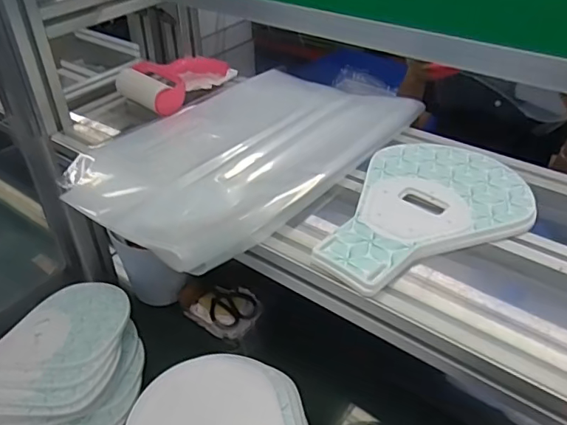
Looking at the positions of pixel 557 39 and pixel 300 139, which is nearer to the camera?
pixel 300 139

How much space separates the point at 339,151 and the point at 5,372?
1.742ft

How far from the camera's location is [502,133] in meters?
1.113

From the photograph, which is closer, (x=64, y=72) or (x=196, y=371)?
(x=196, y=371)

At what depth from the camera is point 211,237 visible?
502 mm

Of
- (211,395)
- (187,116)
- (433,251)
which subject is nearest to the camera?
(433,251)

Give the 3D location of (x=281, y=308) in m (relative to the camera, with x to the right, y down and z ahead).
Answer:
(-0.003, 0.155, 0.819)

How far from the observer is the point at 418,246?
1.549 feet

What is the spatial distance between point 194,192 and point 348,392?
1.566ft

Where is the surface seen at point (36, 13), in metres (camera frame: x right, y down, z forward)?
(-0.295, -0.238, 0.591)

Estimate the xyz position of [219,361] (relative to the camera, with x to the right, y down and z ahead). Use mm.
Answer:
(-76, 177, 595)

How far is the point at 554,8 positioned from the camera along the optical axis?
885 millimetres

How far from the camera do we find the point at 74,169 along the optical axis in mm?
613

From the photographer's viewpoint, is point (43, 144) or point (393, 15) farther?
point (393, 15)

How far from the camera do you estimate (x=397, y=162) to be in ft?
1.929

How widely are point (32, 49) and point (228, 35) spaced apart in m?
0.484

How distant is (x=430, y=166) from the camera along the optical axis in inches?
22.97

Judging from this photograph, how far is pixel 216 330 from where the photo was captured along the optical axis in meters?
0.775

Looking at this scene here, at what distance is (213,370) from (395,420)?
39.7 cm

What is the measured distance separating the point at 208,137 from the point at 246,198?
0.164 meters

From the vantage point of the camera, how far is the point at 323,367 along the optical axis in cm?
84.4

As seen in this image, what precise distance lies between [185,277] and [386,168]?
40.6 centimetres

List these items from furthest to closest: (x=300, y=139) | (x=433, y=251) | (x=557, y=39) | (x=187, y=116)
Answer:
(x=557, y=39)
(x=187, y=116)
(x=300, y=139)
(x=433, y=251)
